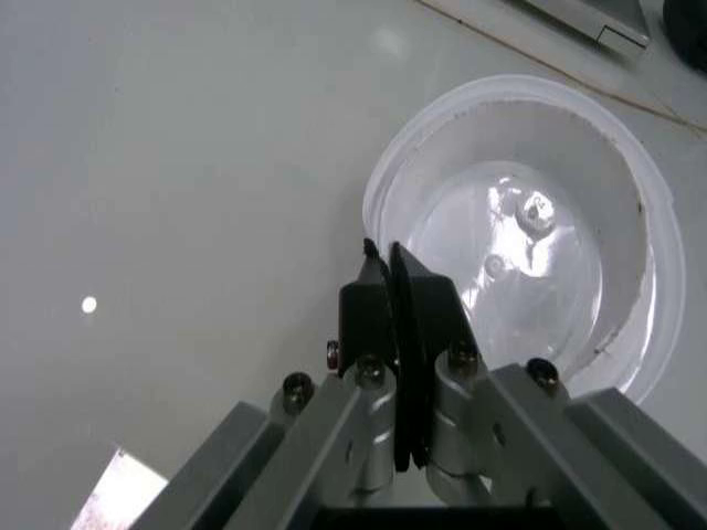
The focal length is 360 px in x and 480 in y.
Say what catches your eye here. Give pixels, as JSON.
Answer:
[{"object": "white round lid", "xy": [530, 222]}]

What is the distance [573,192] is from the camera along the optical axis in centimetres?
16.9

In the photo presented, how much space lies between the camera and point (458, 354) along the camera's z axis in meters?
0.091
